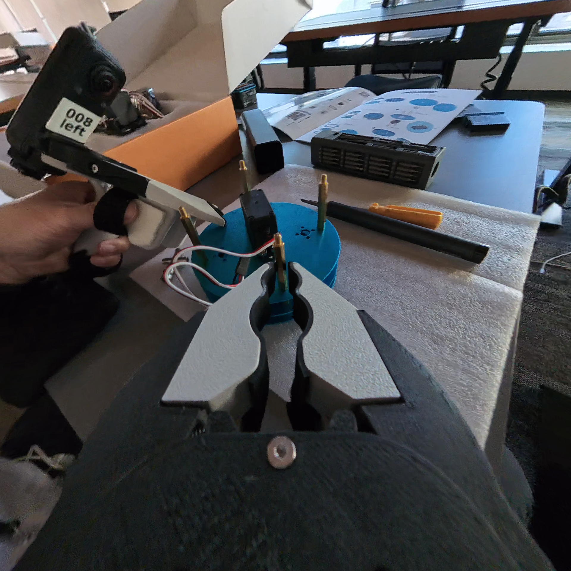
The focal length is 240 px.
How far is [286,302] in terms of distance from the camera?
16.5 centimetres

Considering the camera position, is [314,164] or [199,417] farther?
[314,164]

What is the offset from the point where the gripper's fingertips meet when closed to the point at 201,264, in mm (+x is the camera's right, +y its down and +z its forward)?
(-64, -3, 34)

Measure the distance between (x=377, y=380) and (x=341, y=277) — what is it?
0.156 meters

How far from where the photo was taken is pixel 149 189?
0.189m

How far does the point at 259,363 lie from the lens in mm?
74

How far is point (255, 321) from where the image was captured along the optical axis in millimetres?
95

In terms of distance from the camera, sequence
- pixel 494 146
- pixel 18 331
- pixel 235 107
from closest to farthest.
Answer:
pixel 18 331, pixel 494 146, pixel 235 107

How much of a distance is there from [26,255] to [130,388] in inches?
8.87

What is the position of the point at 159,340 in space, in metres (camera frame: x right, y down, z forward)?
(-0.106, 0.046, 0.201)

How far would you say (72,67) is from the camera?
7.31 inches

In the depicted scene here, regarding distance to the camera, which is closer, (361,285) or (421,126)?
(361,285)

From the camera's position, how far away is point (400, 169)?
293mm

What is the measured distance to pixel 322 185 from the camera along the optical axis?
17.3cm

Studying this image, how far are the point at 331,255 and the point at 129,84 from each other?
2.156ft

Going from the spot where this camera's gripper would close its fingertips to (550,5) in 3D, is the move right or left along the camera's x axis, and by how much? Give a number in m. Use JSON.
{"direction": "right", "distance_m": 0.807}

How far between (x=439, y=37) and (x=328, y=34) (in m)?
0.462

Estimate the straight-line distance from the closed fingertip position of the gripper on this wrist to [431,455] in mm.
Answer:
117

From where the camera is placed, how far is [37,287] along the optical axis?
23.3 centimetres

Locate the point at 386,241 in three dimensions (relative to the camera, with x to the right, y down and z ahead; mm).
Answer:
(101, -44, 240)

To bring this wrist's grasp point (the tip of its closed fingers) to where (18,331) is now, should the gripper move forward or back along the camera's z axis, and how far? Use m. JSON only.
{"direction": "forward", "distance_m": 0.050}

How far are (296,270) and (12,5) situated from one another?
25.679ft

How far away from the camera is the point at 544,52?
6.362 ft

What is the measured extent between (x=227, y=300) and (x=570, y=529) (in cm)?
100.1

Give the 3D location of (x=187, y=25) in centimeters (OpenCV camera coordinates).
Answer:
(-23.8, -63.3, 58.4)

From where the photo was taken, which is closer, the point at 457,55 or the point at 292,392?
the point at 292,392

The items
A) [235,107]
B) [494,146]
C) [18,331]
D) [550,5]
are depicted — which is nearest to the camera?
[18,331]
